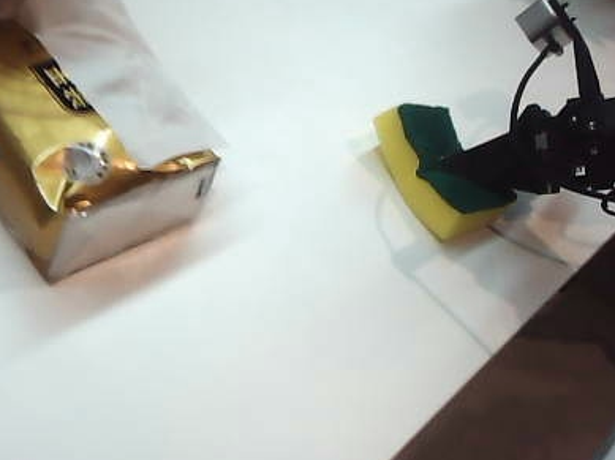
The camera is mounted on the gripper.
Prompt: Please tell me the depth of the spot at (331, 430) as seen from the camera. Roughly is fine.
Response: 0.38 m.

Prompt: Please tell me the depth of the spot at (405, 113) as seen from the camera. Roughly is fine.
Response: 0.52 m.

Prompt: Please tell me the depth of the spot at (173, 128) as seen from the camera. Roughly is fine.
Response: 0.39 m.

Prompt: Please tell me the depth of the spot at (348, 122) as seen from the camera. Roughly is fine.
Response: 0.54 m.

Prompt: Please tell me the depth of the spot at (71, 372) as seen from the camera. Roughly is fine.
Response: 0.34 m.

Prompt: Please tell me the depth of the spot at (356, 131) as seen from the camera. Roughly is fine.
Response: 0.54 m.

